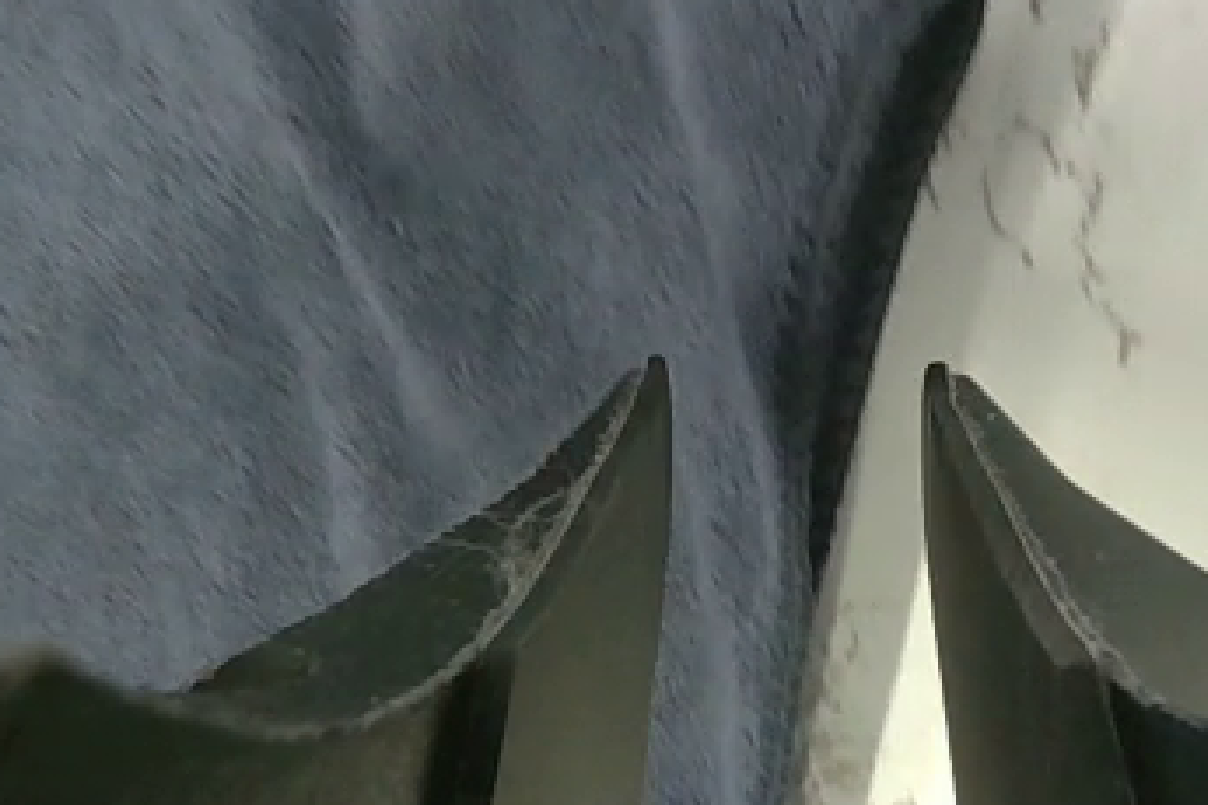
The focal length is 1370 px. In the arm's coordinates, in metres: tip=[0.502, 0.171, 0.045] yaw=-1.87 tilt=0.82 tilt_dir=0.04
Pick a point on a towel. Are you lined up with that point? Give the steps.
Towel: at (211, 152)
Going straight down, the gripper lands at: (821, 389)
Offset right in the picture ≈ -0.093 m
Offset up in the picture ≈ 0.027 m
Picture right, in the arm's axes = (cos(yaw), sin(yaw)) = (cos(-1.87), sin(-1.87)) = (-0.295, -0.956)
Picture up, in the arm's axes = (-sin(yaw), cos(yaw)) = (0.956, -0.295)
Move = offset right · picture right + offset up · picture up = -0.093 · (-0.295, -0.956) + 0.027 · (0.956, -0.295) = (0.053, 0.081) m
New position = tip + move = (0.502, 0.171) + (0.053, 0.081) = (0.555, 0.252) m
Length of the move = √(0.053² + 0.081²) = 0.097 m
Lined up (within 0.02 m)? 0.097 ≥ 0.02, so no
